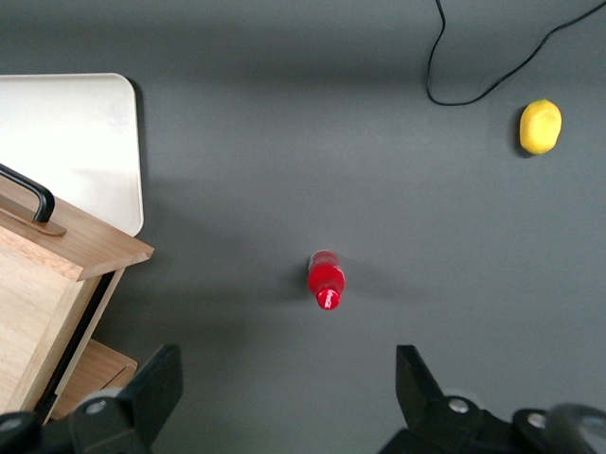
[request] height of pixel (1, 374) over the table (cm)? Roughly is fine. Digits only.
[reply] 21
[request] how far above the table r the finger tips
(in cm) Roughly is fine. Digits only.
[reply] 46
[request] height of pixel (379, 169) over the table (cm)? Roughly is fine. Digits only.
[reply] 0
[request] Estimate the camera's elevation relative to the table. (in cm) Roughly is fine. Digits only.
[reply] 61
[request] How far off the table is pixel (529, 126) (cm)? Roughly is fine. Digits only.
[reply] 3
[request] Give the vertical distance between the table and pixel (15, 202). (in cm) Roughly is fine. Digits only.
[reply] 26
